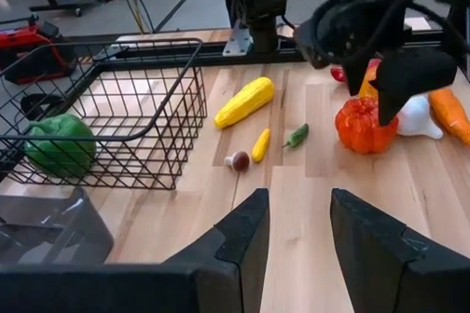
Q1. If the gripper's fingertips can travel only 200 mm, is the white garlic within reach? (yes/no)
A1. no

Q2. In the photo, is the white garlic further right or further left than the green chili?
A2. right

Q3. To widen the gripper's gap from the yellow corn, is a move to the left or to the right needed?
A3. right

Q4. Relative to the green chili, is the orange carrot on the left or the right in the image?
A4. right

